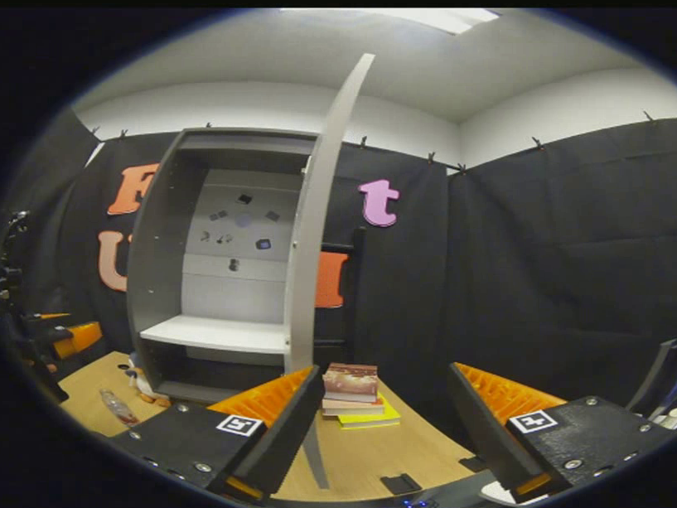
Question: camera to the table at pixel (380, 452) distance pls
Use centimetres. Format: JSON
Answer: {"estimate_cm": 40}

Question: Which sits further from the lens, the spot at (273, 204) or the spot at (177, 317)? Format: JSON
Answer: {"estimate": "spot at (273, 204)"}

Question: distance from camera to the spot at (285, 182) in centimetres? Format: JSON
Answer: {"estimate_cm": 92}

Question: Which has more distance from the camera: the spot at (244, 166) or the spot at (328, 423)? Format: JSON
Answer: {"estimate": "spot at (244, 166)"}

Question: What is the distance between the table at pixel (380, 452) and the spot at (285, 182), measured point to point in centimetres? Format: JSON
Answer: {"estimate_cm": 96}

Question: What is the depth value of the spot at (554, 237) in centimetres? Format: JSON
Answer: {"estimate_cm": 70}

Question: How far does the camera sit from the spot at (244, 158) in centimetres? Format: JSON
Answer: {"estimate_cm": 71}

Question: Distance of the spot at (177, 317) relative to the spot at (328, 423) in centimetres? Format: JSON
Answer: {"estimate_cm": 56}

